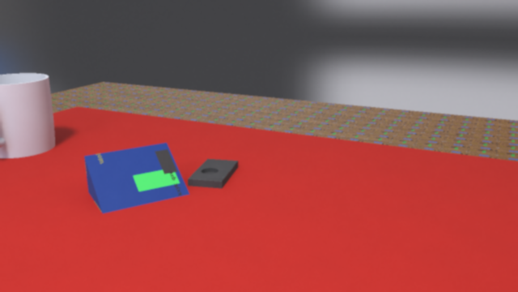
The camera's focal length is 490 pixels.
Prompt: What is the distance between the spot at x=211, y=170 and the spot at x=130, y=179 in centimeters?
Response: Approximately 9.9 centimeters.

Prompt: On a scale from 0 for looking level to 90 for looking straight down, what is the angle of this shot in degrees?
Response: Approximately 17 deg.

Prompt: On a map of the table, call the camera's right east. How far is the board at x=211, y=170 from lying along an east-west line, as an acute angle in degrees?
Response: Approximately 78 deg.

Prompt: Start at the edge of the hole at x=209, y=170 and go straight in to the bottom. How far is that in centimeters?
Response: Approximately 0.5 centimeters.

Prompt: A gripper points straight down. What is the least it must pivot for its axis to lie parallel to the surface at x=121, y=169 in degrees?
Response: Approximately 56 deg.

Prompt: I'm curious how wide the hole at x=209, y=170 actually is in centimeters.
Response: Approximately 2.0 centimeters.

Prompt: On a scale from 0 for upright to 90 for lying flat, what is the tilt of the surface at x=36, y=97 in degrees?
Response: Approximately 1 deg.

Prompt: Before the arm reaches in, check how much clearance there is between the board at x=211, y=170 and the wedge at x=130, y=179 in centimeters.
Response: Approximately 0.7 centimeters.

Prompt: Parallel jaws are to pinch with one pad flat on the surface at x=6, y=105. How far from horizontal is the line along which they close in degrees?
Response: Approximately 1 deg.

